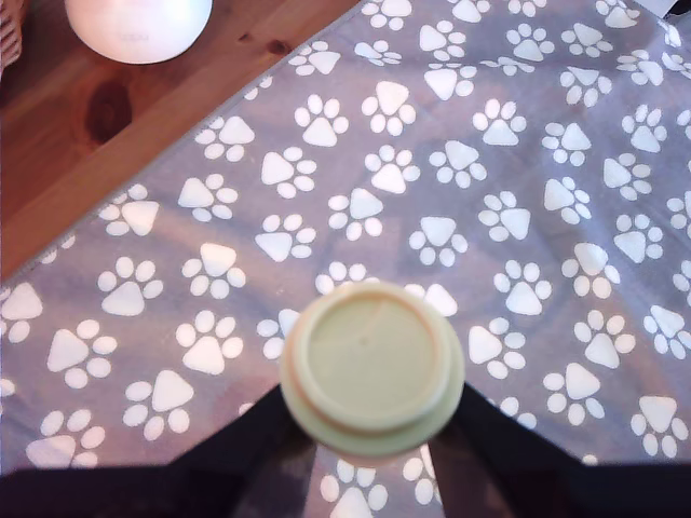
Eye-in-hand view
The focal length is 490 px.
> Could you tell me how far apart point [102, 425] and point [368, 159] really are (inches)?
7.8
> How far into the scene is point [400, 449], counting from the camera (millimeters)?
81
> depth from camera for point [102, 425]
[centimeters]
23.2
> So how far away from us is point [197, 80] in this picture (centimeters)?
30.1
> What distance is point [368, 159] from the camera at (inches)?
11.6
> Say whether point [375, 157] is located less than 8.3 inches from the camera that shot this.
no
